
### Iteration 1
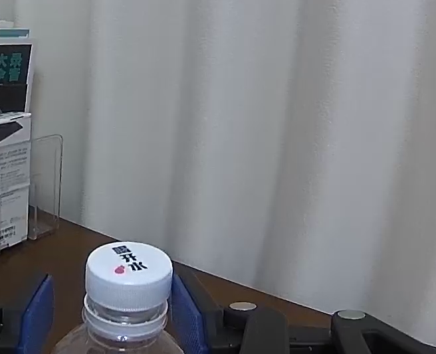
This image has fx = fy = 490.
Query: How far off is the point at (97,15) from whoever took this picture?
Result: 21.5 inches.
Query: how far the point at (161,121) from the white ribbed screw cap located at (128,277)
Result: 17.0 inches.
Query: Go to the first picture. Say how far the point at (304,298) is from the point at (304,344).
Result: 18.1 inches.
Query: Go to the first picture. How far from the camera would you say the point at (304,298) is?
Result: 21.1 inches.

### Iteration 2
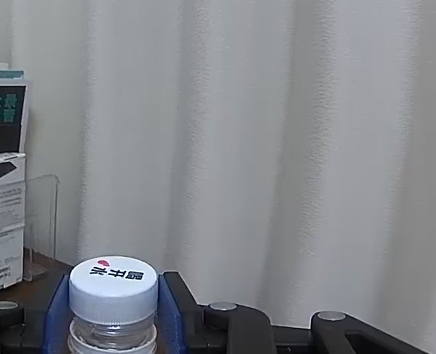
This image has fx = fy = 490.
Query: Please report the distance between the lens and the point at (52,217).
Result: 21.5 inches.
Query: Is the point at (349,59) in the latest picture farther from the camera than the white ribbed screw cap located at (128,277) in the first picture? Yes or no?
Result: Yes.
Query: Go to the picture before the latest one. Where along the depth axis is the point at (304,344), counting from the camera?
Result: 3.7 inches.
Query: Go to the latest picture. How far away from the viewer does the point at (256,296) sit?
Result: 22.8 inches.
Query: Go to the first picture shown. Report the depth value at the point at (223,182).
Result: 21.8 inches.
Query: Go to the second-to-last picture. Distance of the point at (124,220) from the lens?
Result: 24.1 inches.
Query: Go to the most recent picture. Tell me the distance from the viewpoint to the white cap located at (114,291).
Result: 4.9 inches.
